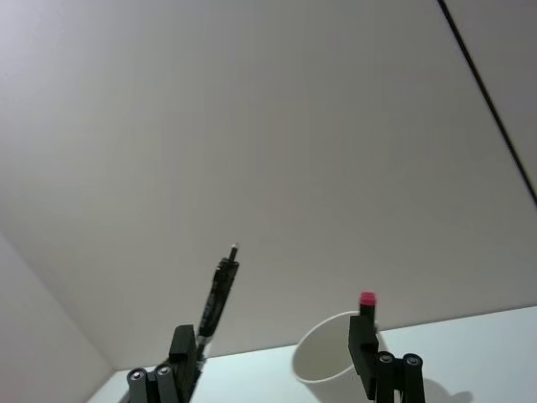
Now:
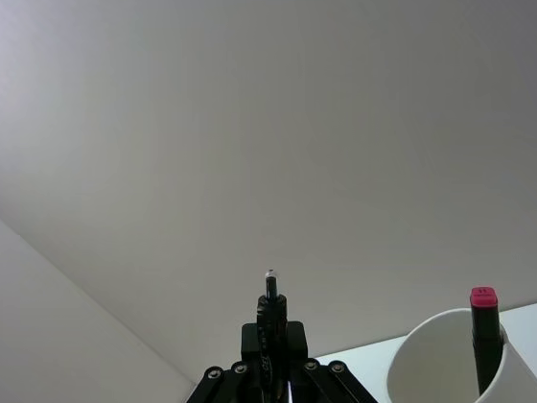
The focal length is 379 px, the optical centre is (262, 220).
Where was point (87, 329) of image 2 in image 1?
[18, 295]
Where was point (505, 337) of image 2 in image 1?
[374, 329]
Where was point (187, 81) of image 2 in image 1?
[179, 95]
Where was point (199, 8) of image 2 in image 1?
[205, 44]
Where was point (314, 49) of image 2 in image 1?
[285, 99]
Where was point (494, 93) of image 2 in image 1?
[401, 163]
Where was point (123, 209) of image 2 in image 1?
[88, 188]
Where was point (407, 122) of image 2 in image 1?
[341, 169]
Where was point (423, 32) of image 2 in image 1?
[362, 109]
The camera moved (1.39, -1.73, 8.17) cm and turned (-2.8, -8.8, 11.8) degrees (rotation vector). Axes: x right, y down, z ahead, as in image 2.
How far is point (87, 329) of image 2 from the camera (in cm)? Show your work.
Same point in image 1: (18, 295)
Lens distortion: small
With the camera's turn undone = (18, 295) rotated by (2.8, 8.8, -11.8) degrees = (111, 309)
Disparity in x = 111 - 87 = 24 px
Pixels from centre = 111 - 262 = -151 px
Depth = (focal length * move right - pixels from centre * move ahead) / disparity = (379 * 1.39 - (-151) * 8.17) / 24 = (526.81 - (-1233.67)) / 24 = 1760.48 / 24 = 73.4 cm
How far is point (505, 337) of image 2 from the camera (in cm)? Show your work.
Same point in image 1: (374, 329)
Lens distortion: small
With the camera's turn undone = (374, 329) rotated by (2.8, 8.8, -11.8) degrees = (458, 283)
Disparity in y = 283 - 337 = -54 px
Pixels from centre = 283 - 220 = 63 px
Depth = (focal length * move down - pixels from centre * move ahead) / disparity = (379 * (-1.73) - 63 * 8.17) / (-54) = (-655.67 - 514.71) / (-54) = -1170.38 / (-54) = 21.7 cm
